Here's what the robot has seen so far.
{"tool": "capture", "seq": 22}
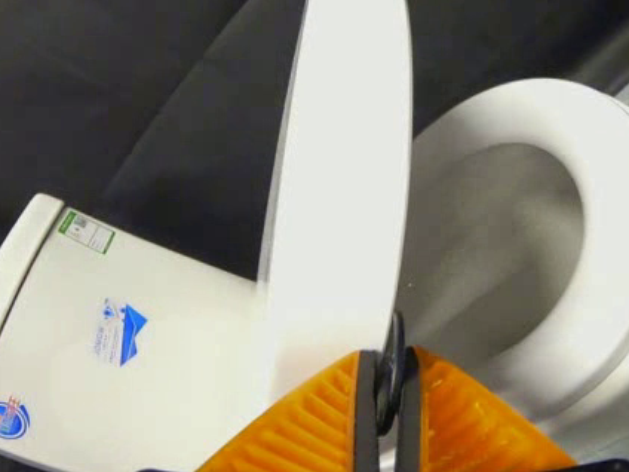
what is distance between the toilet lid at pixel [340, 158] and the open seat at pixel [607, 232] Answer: It's about 19.8cm.
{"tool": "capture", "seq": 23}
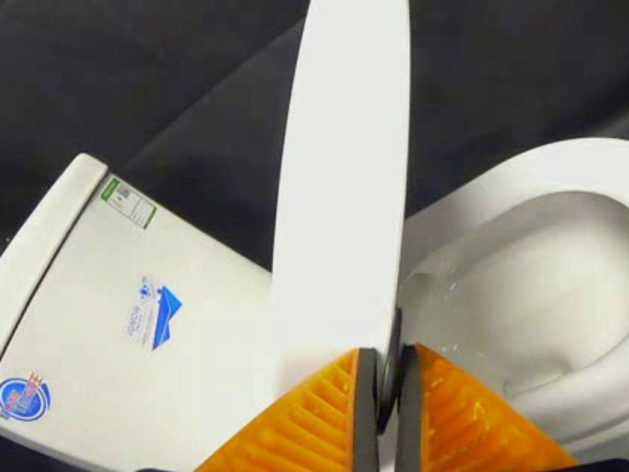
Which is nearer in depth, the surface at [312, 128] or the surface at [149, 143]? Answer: The surface at [312, 128], it seems.
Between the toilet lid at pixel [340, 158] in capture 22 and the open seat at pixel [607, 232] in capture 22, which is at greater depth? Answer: The open seat is farther.
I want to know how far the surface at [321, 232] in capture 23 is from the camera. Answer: It's about 14.1cm away.
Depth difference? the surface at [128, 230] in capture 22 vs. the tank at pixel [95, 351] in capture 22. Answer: About 45.4cm.
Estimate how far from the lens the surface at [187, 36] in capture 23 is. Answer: The surface at [187, 36] in capture 23 sits about 64.0cm away.
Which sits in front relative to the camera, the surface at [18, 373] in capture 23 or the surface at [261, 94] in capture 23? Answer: the surface at [18, 373] in capture 23
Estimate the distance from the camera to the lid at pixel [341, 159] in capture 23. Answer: That's 13.9cm.
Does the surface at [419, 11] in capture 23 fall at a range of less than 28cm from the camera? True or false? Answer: False
